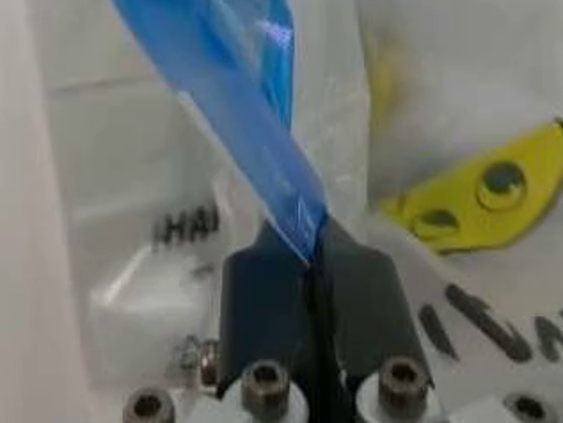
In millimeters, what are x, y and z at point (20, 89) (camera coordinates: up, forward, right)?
(54, 334, -155)

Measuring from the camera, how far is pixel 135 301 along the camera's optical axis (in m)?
0.366

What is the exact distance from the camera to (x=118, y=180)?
340 mm

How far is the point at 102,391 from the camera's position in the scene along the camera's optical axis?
0.369 m

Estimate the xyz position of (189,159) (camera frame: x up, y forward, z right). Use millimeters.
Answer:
(25, 361, -58)

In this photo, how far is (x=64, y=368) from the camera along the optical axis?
0.393 m

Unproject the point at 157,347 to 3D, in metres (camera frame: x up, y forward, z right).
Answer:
(-0.068, 0.378, -0.082)

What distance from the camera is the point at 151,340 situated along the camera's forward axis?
37.5cm

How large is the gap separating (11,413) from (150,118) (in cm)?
18.8

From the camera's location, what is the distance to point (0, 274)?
1.174 ft

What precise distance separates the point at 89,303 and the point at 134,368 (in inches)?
1.83

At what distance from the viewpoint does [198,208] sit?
37.1 cm

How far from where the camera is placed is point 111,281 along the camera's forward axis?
0.355 m

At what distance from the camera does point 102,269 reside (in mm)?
350

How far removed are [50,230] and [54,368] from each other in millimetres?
78
